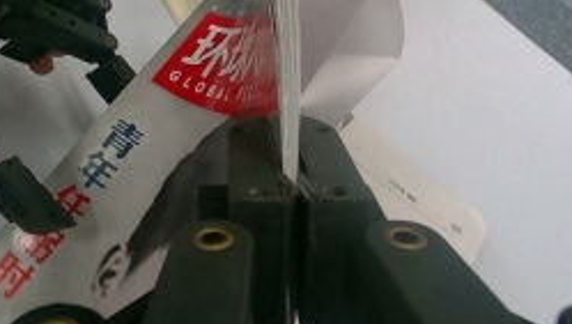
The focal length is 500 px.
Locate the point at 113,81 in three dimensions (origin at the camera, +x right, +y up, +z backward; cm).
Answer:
(-9.1, 4.2, -25.3)

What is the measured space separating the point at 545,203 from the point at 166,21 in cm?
28.4

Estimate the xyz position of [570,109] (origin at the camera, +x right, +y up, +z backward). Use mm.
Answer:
(211, 40, -394)

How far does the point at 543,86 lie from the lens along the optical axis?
402 millimetres

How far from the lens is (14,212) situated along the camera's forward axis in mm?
195

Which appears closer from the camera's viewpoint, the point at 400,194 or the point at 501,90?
the point at 400,194

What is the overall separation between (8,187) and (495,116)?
0.322 metres

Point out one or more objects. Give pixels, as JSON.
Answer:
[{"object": "stacked pages", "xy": [276, 26]}]

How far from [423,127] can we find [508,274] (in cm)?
10.6

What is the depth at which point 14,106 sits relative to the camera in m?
0.292

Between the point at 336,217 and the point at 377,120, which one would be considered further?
the point at 377,120

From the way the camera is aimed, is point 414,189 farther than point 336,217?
Yes

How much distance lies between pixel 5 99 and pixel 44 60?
0.228 feet

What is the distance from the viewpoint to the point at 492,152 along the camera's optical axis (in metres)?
0.356

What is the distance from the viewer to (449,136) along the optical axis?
35.5 centimetres

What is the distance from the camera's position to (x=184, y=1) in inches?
14.43

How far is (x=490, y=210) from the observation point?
33.1 cm

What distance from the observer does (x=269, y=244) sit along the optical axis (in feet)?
0.256
